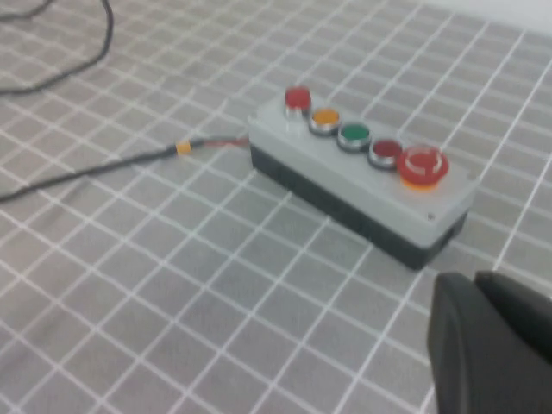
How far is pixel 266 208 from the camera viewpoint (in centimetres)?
49.8

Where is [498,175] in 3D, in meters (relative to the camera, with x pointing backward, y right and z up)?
(-0.512, 0.223, 0.036)

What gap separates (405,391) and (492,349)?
1.022 ft

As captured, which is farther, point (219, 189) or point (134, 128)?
point (134, 128)

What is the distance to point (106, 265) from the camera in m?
0.462

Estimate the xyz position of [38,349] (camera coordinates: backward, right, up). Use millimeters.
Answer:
(-410, -180, -107)

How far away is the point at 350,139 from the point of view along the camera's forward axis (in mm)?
441

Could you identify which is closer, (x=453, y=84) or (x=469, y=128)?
(x=469, y=128)

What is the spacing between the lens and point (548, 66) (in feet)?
2.060

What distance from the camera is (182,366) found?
0.394 m

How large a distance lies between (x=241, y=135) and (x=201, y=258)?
0.561 ft

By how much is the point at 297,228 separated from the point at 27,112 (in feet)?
1.215

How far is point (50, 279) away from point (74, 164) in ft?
0.493

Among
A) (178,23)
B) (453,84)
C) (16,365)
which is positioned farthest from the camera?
(178,23)

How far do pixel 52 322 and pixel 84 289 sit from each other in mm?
36

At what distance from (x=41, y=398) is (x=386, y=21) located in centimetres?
61.6

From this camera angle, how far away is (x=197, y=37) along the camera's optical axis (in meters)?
0.720

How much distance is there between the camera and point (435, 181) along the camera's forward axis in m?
0.405

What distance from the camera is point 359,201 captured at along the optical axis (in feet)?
1.433

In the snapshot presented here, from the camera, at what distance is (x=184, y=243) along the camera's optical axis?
1.555ft

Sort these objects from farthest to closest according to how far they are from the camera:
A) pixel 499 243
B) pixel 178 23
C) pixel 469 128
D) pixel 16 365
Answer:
1. pixel 178 23
2. pixel 469 128
3. pixel 499 243
4. pixel 16 365

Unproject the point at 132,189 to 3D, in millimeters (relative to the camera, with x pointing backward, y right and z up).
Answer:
(-525, -137, 24)

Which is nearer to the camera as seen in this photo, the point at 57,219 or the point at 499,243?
the point at 499,243
